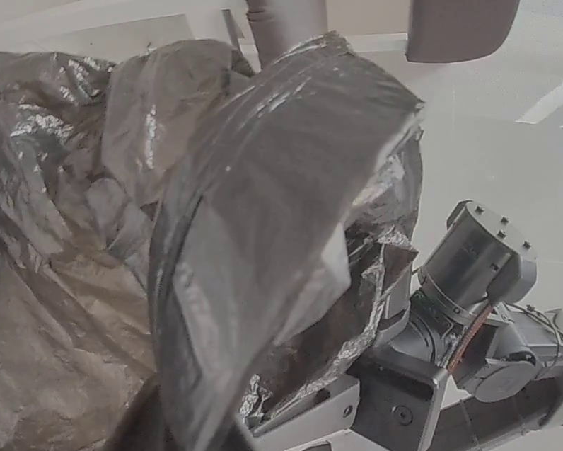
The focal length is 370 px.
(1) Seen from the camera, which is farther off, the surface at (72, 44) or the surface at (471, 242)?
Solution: surface at (72, 44)
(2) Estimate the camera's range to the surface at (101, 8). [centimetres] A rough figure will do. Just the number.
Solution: 31
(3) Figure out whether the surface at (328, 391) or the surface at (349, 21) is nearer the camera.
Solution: surface at (328, 391)
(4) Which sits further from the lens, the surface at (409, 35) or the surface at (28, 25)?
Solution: surface at (409, 35)
